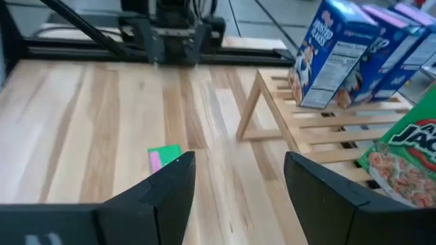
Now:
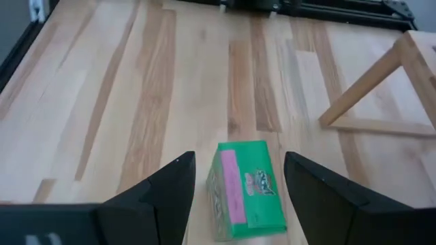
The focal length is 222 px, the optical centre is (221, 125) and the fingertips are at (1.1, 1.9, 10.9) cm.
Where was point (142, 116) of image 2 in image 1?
[95, 152]
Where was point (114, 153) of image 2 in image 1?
[72, 183]
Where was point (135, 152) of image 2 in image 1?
[91, 179]
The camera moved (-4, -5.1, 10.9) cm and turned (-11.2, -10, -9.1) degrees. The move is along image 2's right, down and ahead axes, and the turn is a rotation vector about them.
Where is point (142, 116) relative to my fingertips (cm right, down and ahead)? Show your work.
Match in image 1: (95, 152)
Lens distortion: small
With the camera's turn undone = (95, 152) rotated by (11.2, 10, 9.1) degrees = (143, 92)
Shift in y = 92 − 116 = -24 px
Pixels from centre = 92 − 125 = -33 px
Depth = (focal length × move down − pixels from centre × move ahead) / shift = (222 × (-5.1) − (-33) × 10.9) / (-24) = (-1132.2 − (-359.7)) / (-24) = -772.5 / (-24) = 32.2 cm
Right of the camera = (x − centre x) × depth / focal length = (142 − 221) × 32.2 / 222 = -11.5 cm
Down from the camera = (y − centre y) × depth / focal length = (116 − 125) × 32.2 / 222 = -1.3 cm
From the fingertips = (right, down, depth) − fingertips = (-11.5, -1.3, 32.2) − (1.1, 1.9, 10.9) = (-12.6, -3.2, 21.3) cm
Would the fingertips close on that exact spot? no
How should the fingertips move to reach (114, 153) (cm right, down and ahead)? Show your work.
Match in image 1: (72, 183)
Lens distortion: small
With the camera's turn undone = (72, 183) rotated by (11.2, 10, 9.1) degrees = (122, 117)
Shift in y = 117 − 153 = -36 px
Pixels from centre = 117 − 125 = -8 px
Depth = (focal length × move down − pixels from centre × move ahead) / shift = (222 × (-5.1) − (-8) × 10.9) / (-36) = (-1132.2 − (-87.2)) / (-36) = -1045 / (-36) = 29.0 cm
Right of the camera ≈ -14.1 cm
Down from the camera ≈ 3.7 cm
From the fingertips = (right, down, depth) − fingertips = (-14.1, 3.7, 29.0) − (1.1, 1.9, 10.9) = (-15.2, 1.8, 18.1) cm
Would the fingertips close on that exact spot? no
